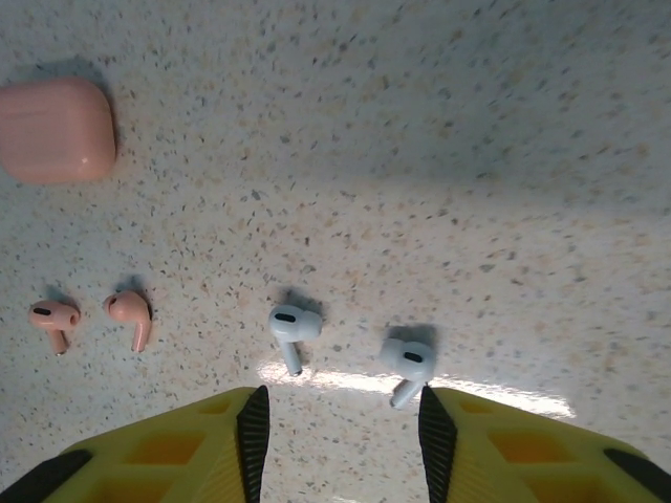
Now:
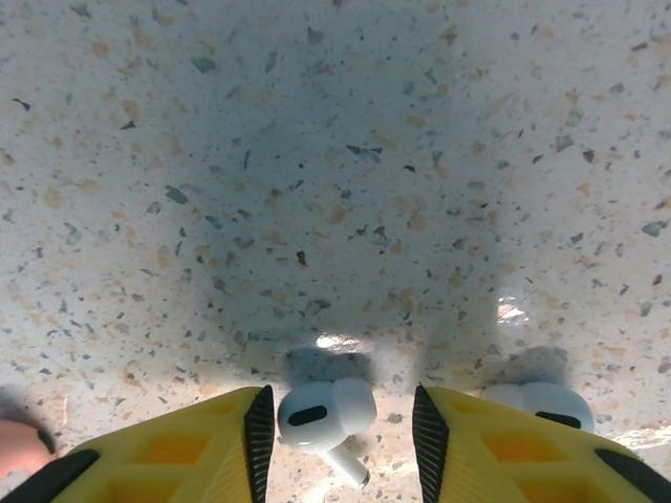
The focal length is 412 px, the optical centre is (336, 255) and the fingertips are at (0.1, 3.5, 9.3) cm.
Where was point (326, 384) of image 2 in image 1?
[300, 310]
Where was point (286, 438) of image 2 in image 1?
[269, 324]
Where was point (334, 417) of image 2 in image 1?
[298, 326]
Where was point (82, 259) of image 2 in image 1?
[202, 216]
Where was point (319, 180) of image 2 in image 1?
[323, 203]
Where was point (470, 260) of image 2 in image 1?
[390, 262]
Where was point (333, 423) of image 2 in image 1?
[295, 329]
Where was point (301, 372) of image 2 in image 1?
[292, 304]
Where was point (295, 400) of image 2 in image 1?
[282, 309]
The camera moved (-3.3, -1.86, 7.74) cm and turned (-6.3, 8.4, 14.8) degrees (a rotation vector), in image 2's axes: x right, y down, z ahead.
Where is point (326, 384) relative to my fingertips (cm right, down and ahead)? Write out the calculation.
Same point in image 1: (300, 310)
Lens distortion: small
With the camera's turn undone = (300, 310) rotated by (6.3, -8.4, -14.8) degrees = (249, 281)
Shift in y = 281 - 384 = -103 px
Pixels from centre = 281 - 255 = 26 px
Depth = (focal length × move down - pixels from centre × move ahead) / shift = (412 × (-1.86) - 26 × 7.74) / (-103) = (-766.32 - 201.24) / (-103) = -967.56 / (-103) = 9.4 cm
Right of the camera = (x - centre x) × depth / focal length = (326 - 336) × 9.4 / 412 = -0.2 cm
Down from the camera = (y - centre y) × depth / focal length = (384 - 255) × 9.4 / 412 = 2.9 cm
From the fingertips = (right, down, depth) - fingertips = (-0.2, 2.9, 9.4) - (0.1, 3.5, 9.3) = (-0.3, -0.6, 0.1) cm
Between the fingers? yes
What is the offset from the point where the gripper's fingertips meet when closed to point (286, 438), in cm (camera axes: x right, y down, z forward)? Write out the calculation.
Same point in image 1: (269, 324)
Lens distortion: small
With the camera's turn undone = (269, 324) rotated by (6.3, -8.4, -14.8) degrees = (222, 303)
Shift in y = 303 - 438 = -135 px
Pixels from centre = 303 - 255 = 48 px
Depth = (focal length × move down - pixels from centre × move ahead) / shift = (412 × (-1.86) - 48 × 7.74) / (-135) = (-766.32 - 371.52) / (-135) = -1137.84 / (-135) = 8.4 cm
Right of the camera = (x - centre x) × depth / focal length = (286 - 336) × 8.4 / 412 = -1.0 cm
Down from the camera = (y - centre y) × depth / focal length = (438 - 255) × 8.4 / 412 = 3.7 cm
From the fingertips = (right, down, depth) - fingertips = (-1.0, 3.7, 8.4) - (0.1, 3.5, 9.3) = (-1.1, 0.2, -0.9) cm
Between the fingers? yes
